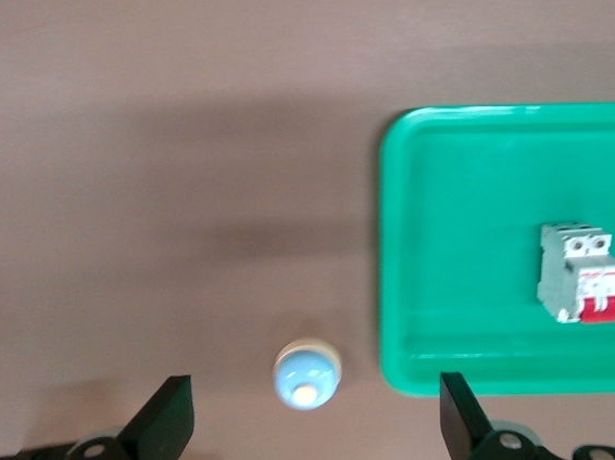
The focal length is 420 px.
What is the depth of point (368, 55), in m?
0.324
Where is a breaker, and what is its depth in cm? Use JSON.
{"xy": [581, 275], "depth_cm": 31.5}
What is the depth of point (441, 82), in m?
0.331
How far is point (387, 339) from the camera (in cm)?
37.8
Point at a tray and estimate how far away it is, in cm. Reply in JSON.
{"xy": [450, 238], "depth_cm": 37.3}
